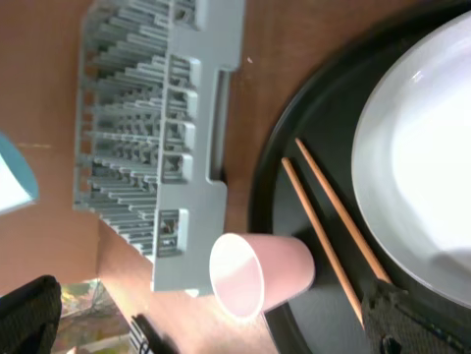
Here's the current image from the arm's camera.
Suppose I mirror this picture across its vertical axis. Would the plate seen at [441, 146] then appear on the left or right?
left
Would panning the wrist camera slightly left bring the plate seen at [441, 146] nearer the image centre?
no
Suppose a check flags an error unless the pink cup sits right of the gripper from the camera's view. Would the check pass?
yes
